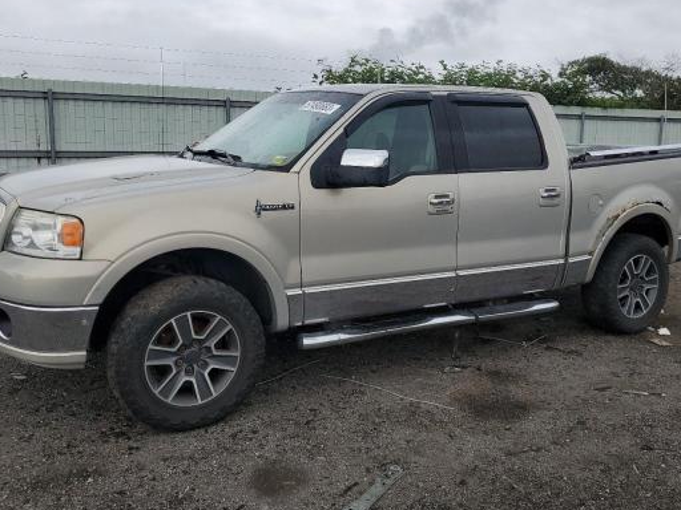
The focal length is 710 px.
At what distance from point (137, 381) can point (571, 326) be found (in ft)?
12.2

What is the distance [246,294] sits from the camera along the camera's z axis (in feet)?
13.5

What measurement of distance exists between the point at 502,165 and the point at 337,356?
1740 millimetres

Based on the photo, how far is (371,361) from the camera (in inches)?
193

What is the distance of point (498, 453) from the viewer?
3602 millimetres

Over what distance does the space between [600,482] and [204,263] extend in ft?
7.68

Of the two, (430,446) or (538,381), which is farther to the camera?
(538,381)

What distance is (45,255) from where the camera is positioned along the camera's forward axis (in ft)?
11.2

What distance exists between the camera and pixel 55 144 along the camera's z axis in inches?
457

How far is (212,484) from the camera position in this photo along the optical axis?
3277 mm

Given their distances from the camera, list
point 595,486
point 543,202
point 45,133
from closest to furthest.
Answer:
point 595,486, point 543,202, point 45,133

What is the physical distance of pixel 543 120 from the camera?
16.5 ft

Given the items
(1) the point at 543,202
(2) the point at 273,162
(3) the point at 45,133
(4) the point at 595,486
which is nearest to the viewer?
(4) the point at 595,486

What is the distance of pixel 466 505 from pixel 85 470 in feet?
5.83

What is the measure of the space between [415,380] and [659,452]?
149 centimetres

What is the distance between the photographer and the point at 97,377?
14.7 ft

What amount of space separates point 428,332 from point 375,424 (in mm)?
1713

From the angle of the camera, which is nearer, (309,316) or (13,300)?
(13,300)

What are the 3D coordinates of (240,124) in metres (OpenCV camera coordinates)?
(-0.70, -0.91, 4.90)

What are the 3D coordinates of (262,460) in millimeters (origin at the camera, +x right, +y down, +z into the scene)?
(-384, 1013, 3508)

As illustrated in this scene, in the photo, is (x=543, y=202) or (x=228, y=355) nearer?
(x=228, y=355)

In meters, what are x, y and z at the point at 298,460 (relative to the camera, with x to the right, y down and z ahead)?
(-0.21, 1.02, 3.52)

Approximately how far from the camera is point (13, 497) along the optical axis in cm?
313
